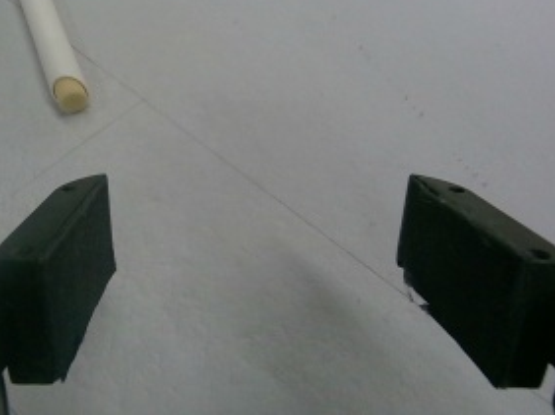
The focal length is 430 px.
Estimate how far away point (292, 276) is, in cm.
12.8
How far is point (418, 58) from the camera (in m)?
0.19
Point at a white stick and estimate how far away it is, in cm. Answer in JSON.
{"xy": [65, 81], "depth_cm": 14.9}
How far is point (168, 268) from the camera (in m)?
0.13
